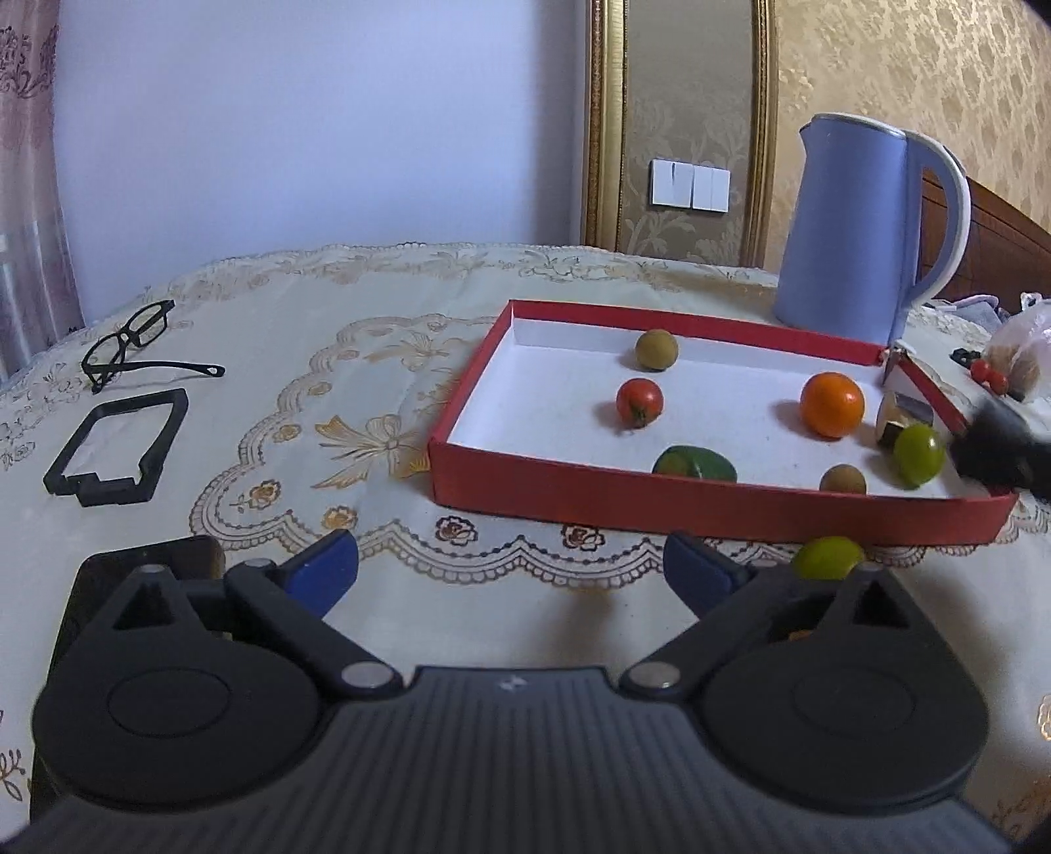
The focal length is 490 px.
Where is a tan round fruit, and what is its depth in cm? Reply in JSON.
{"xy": [655, 348], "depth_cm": 31.3}
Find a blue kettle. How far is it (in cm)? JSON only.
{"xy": [852, 250], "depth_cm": 35.5}
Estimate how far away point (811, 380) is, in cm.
26.3
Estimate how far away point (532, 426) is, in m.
0.269
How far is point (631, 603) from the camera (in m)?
0.168
